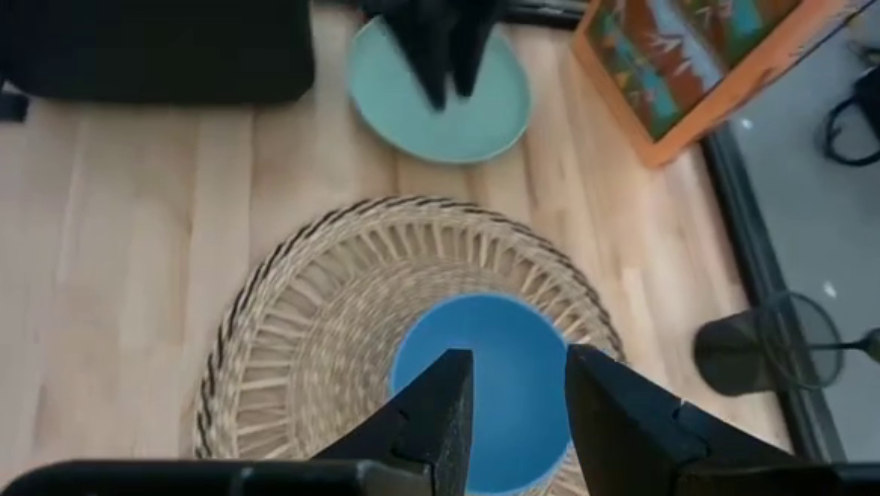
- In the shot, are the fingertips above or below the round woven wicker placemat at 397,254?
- Below
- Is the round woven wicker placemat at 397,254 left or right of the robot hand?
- Left
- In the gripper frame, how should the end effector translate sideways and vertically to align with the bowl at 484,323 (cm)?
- Left 0.7 centimetres and down 12.6 centimetres
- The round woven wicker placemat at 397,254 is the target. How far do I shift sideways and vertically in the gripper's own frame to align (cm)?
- Left 8.8 centimetres and down 8.7 centimetres
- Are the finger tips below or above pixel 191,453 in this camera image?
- Above
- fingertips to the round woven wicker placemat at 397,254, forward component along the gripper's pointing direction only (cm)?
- About 33.9 centimetres
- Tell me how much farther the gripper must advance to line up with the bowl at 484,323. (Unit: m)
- About 0.271 metres
